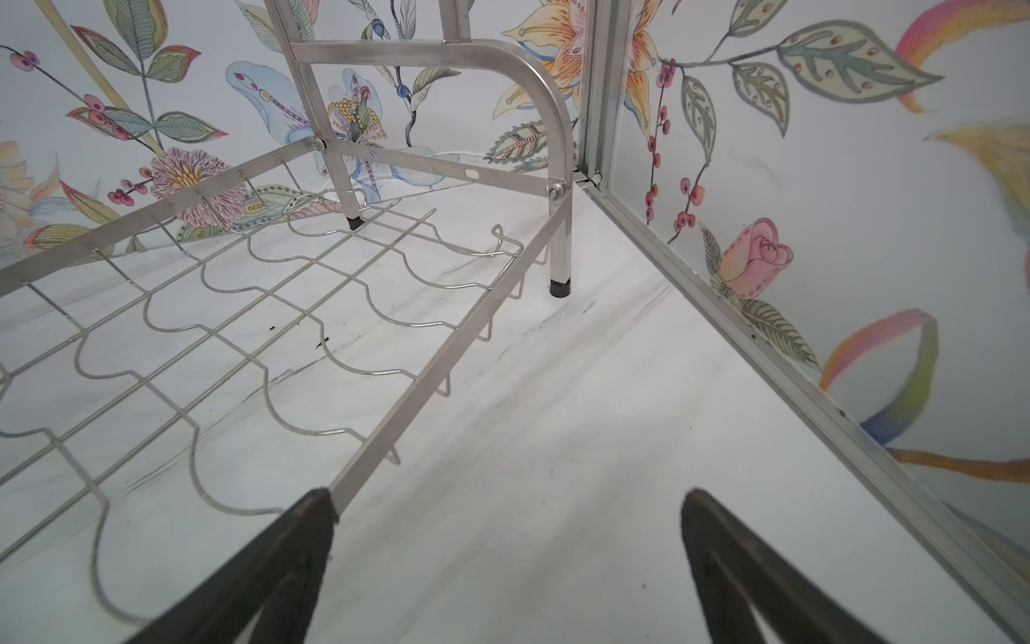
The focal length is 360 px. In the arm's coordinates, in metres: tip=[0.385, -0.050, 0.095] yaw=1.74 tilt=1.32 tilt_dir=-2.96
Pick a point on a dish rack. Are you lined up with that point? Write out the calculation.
Dish rack: at (384, 218)
Going straight down, the gripper lands at: (513, 599)
Error right in the picture ≈ -0.127 m
Error up in the picture ≈ 0.314 m
Picture right, in the arm's axes = (cos(yaw), sin(yaw)) = (cos(1.74), sin(1.74)) = (-0.168, 0.986)
Picture up, in the arm's axes = (-sin(yaw), cos(yaw)) = (-0.986, -0.168)
Move = error right × picture right + error up × picture up = -0.127 × (-0.168, 0.986) + 0.314 × (-0.986, -0.168) = (-0.288, -0.178) m
Target = tip + move = (0.385, -0.050) + (-0.288, -0.178) = (0.097, -0.228) m
Distance to move = √((-0.288)² + (-0.178)²) = 0.339 m
Lined up (within 0.02 m)? 0.339 ≥ 0.02, so no
